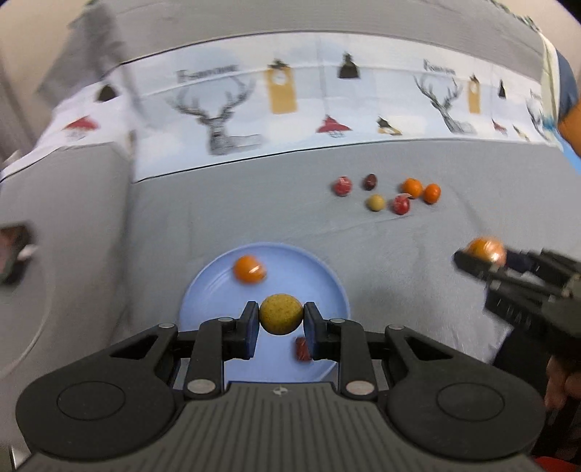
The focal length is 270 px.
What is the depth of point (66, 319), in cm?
19.7
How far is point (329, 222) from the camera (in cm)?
41.6
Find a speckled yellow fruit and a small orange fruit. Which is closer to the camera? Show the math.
Speckled yellow fruit: at (281, 310), depth ≈ 13.3 cm
Small orange fruit: at (249, 271), depth ≈ 33.4 cm
Depths: 13.3 < 33.4
Closer: speckled yellow fruit
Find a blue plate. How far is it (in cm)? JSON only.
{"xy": [295, 272], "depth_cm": 35.5}
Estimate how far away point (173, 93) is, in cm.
48.9
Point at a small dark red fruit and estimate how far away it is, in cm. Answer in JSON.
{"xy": [341, 187], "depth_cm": 43.7}
